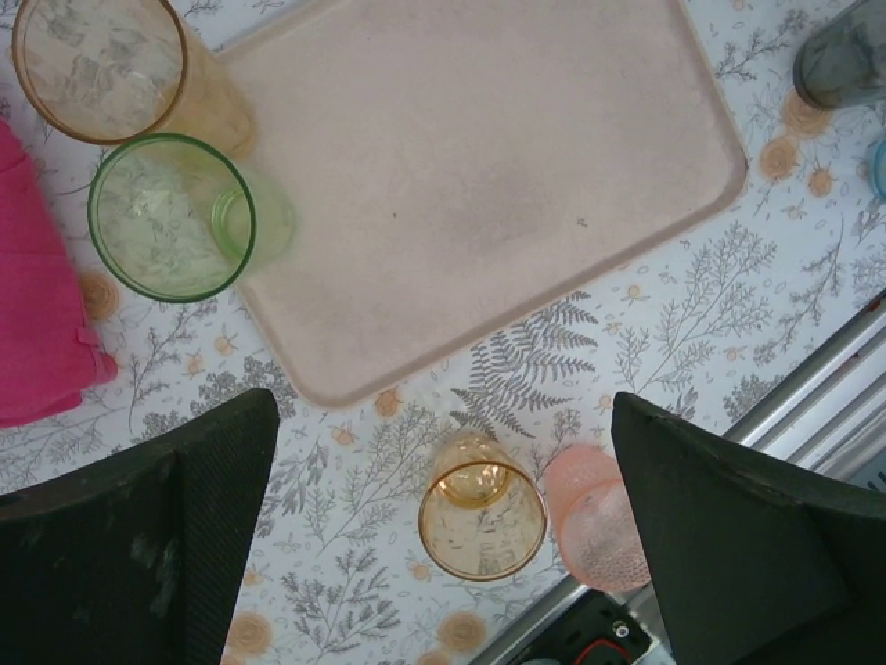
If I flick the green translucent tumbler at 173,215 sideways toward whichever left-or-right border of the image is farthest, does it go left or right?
Right.

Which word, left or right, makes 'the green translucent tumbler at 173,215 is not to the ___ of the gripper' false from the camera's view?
Left.

